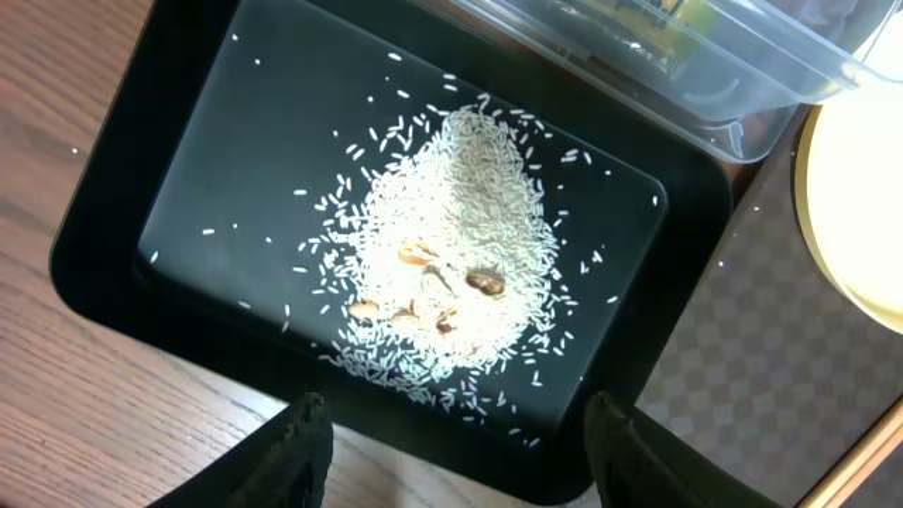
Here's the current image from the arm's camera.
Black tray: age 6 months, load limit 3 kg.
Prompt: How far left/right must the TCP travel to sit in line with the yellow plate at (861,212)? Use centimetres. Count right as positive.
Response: +23.0

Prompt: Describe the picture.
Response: A black tray on a wooden surface holds a pile of white rice with a few brownish pieces on top, with a clear plastic container, a pale yellow round object and a checked grey mat nearby, and two dark gripper fingers at the bottom edge.

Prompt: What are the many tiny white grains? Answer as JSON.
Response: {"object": "rice"}

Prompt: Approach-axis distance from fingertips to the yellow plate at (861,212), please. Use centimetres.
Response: 17.0

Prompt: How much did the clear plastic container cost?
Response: Can't tell from the photo.

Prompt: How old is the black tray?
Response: 6 months

